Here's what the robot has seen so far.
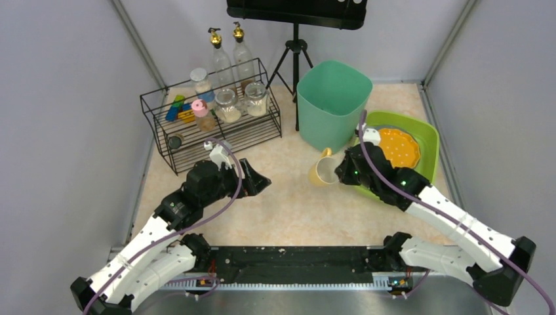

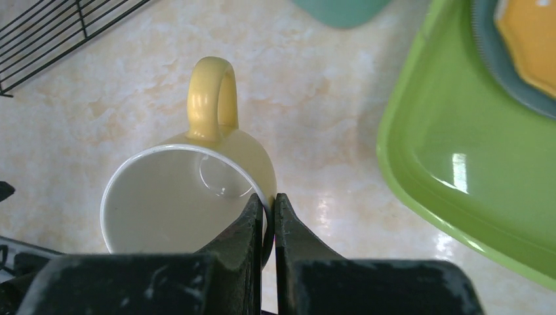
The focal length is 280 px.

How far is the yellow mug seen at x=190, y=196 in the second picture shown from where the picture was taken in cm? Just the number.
18.0
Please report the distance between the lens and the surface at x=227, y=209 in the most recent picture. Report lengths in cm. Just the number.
19.1
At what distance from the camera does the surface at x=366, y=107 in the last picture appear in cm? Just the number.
30.7
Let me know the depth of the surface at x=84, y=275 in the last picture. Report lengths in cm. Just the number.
3.3
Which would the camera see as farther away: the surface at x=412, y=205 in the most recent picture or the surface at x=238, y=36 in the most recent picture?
surface at x=238, y=36 in the most recent picture
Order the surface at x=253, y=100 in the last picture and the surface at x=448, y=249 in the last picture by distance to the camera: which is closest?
surface at x=448, y=249 in the last picture
